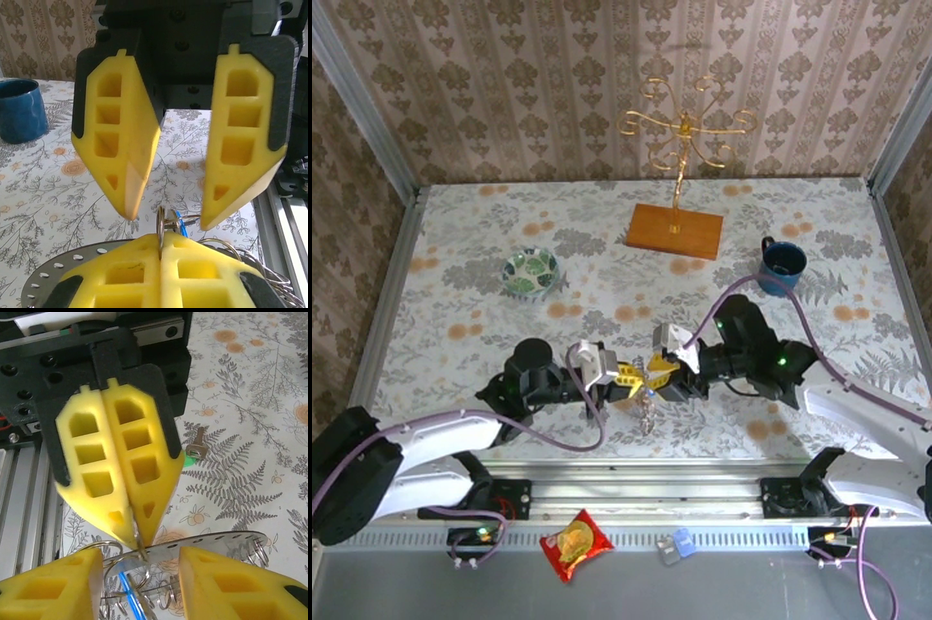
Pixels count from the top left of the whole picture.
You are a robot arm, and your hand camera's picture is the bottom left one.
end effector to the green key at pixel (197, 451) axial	0.217 meters.
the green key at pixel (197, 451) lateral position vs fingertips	0.073 meters to the right.
